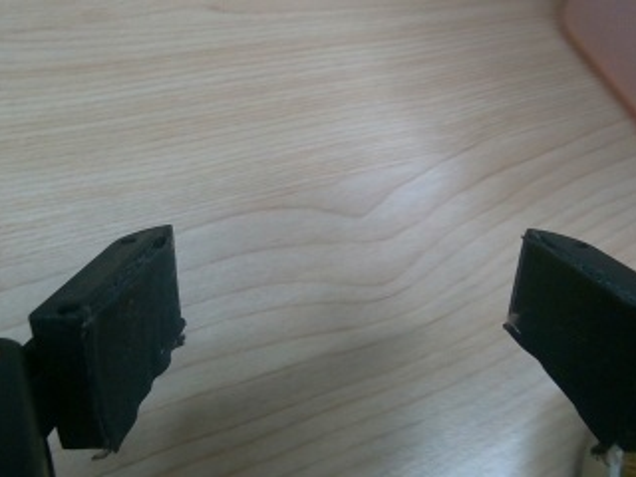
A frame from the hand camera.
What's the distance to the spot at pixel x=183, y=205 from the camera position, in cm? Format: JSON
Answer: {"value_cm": 14.0}
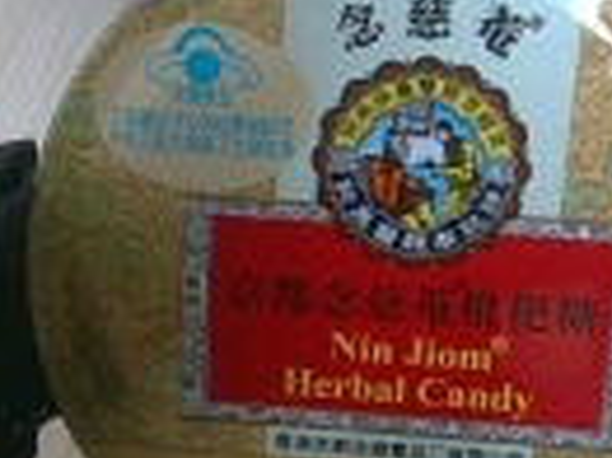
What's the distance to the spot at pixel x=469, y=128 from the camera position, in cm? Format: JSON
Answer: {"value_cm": 8.2}
